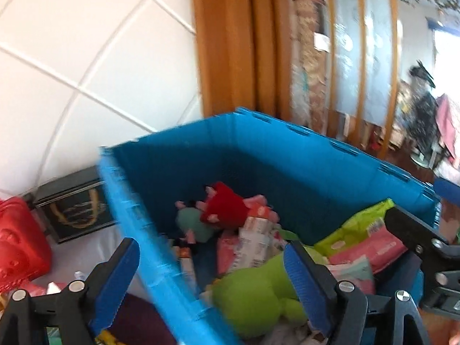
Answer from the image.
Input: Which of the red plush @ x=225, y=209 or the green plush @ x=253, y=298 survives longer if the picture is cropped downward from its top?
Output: the green plush
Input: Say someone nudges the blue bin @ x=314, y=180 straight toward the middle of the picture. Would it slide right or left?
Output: left
